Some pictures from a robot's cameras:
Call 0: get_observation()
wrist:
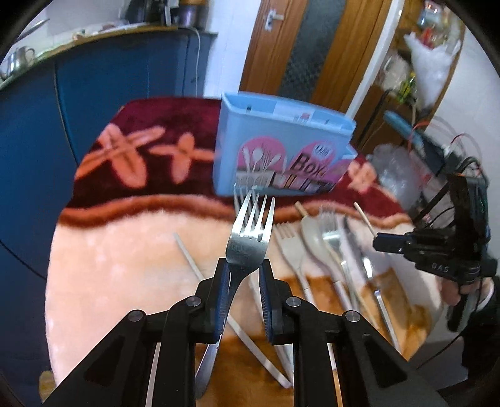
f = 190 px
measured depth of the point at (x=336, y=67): 97.8 centimeters
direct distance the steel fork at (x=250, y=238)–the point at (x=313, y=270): 9.9 centimeters
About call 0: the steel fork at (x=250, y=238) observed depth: 12.9 centimeters
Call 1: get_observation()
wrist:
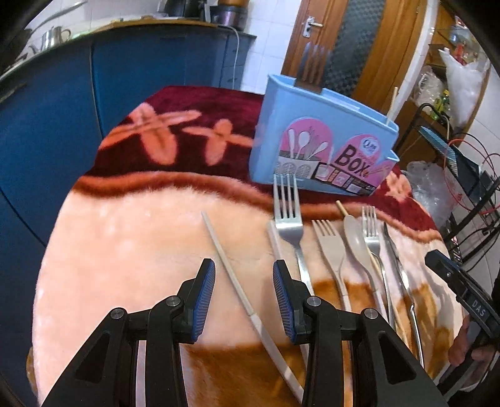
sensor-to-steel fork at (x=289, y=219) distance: 17.3 centimeters
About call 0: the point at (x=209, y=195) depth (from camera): 22.5 centimeters
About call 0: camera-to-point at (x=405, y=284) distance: 19.8 centimeters
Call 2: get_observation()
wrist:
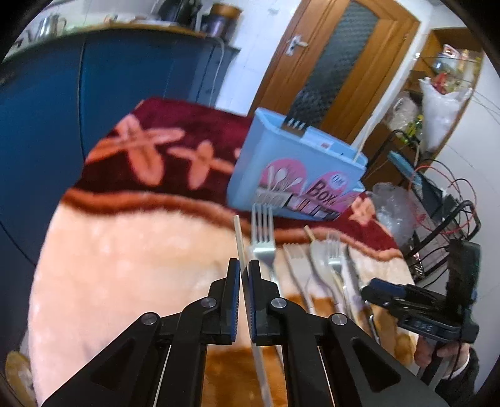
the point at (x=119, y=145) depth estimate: 22.1 centimeters
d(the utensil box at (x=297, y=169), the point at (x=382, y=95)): 153.1 centimeters
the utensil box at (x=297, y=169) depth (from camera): 19.6 centimeters
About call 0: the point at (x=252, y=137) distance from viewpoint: 17.2 centimeters
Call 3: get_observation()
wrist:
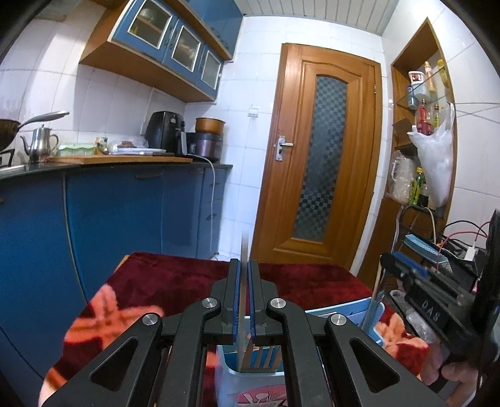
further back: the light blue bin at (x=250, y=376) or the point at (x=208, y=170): the point at (x=208, y=170)
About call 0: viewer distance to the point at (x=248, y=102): 19.6 centimeters
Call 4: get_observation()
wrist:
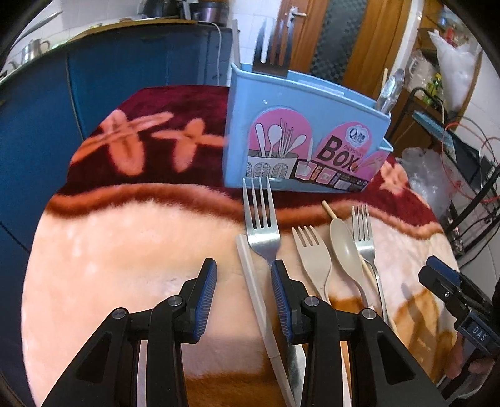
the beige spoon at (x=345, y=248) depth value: 14.4 centimeters
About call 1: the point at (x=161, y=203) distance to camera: 15.8 centimeters
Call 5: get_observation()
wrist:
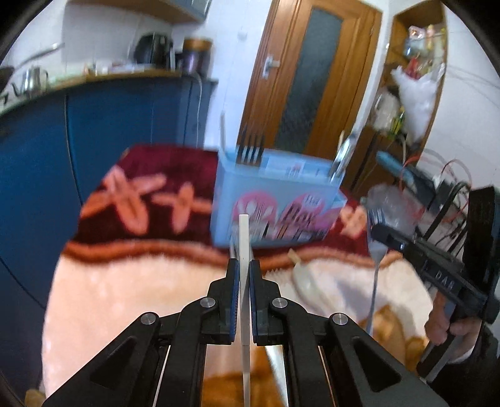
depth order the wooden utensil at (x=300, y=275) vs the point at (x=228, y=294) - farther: the wooden utensil at (x=300, y=275)
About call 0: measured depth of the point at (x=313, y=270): 18.8 centimeters
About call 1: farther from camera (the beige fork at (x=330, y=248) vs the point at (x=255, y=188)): the point at (x=255, y=188)
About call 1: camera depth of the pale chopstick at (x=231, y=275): 13.3 centimeters
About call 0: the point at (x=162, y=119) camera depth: 30.7 centimeters
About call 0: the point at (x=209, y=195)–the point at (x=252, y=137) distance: 8.7 centimeters
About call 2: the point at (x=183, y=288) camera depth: 14.6 centimeters
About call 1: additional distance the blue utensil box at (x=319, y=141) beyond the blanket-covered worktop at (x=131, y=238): 2.9 centimeters
